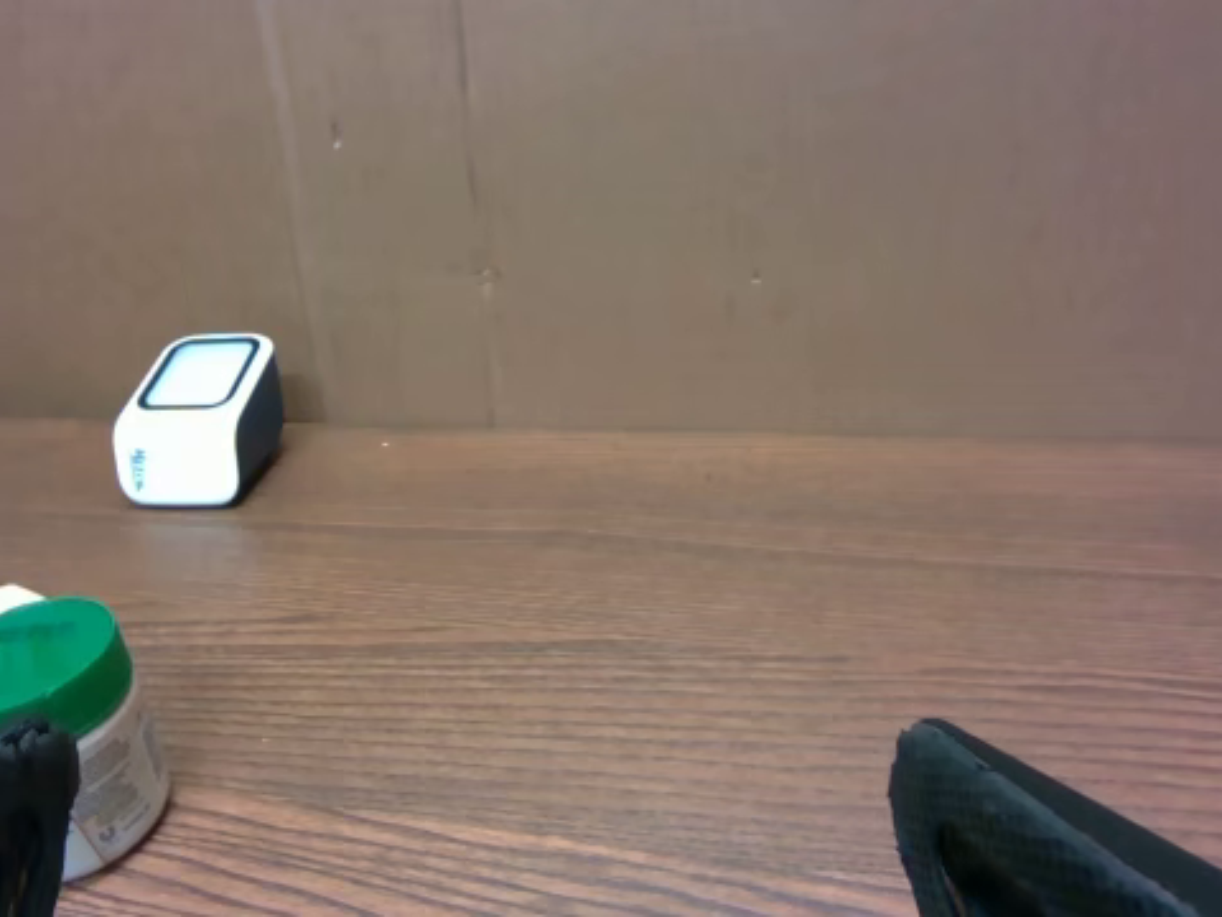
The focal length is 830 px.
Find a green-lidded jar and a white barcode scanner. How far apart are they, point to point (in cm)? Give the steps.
Green-lidded jar: at (39, 663), depth ≈ 28.5 cm
White barcode scanner: at (197, 424), depth ≈ 54.9 cm
Difference in the image plane ≈ 10.2 cm
Depth difference = 54.9 - 28.5 = 26.4 cm
Straight-line distance = sqrt(difference in the image plane^2 + depth difference^2) = sqrt(10.2^2 + 26.4^2) = 28.3 cm
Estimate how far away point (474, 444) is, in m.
0.633
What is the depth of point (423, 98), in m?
0.566
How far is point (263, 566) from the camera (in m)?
0.495
